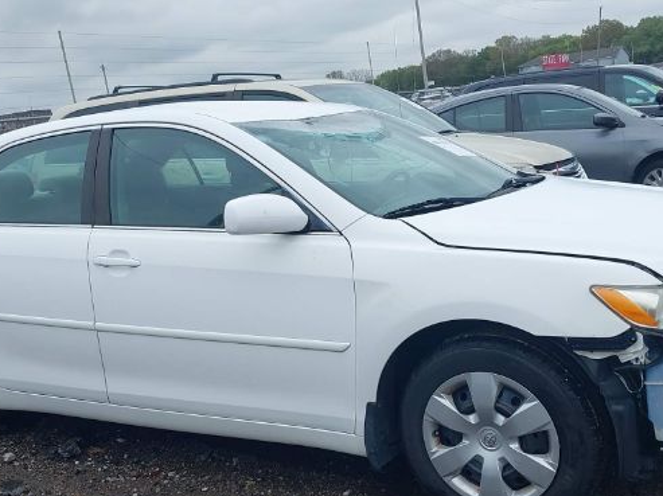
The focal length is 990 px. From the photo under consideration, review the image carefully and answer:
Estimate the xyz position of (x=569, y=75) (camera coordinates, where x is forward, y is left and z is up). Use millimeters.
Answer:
(13683, -3249, 2339)

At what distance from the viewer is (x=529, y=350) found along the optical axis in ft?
12.0

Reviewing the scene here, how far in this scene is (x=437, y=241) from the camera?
386 centimetres

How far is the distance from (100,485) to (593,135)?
805 centimetres

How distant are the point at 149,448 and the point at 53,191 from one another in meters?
1.42

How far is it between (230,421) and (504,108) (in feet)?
27.3

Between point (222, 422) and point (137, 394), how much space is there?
49 cm

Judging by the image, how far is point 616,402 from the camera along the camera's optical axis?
3486mm

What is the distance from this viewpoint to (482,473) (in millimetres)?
3753

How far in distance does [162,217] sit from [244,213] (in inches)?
27.2

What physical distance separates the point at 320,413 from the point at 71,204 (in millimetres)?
1714

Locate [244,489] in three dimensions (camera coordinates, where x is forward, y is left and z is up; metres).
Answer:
(4.49, 0.40, -1.11)

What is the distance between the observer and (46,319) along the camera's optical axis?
15.8 ft

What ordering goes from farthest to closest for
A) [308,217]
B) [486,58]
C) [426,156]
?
[486,58], [426,156], [308,217]

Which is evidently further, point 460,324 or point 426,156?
point 426,156

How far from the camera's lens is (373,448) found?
3.94 m

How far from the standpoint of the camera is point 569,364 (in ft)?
11.8

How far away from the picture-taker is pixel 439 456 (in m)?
3.83

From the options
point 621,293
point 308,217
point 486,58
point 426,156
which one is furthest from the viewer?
point 486,58

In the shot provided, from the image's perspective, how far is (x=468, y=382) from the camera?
3.71m

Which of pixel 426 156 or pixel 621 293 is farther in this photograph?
pixel 426 156

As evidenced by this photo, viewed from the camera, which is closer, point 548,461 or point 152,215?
point 548,461

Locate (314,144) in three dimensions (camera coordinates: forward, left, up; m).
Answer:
(4.58, 0.08, 0.47)
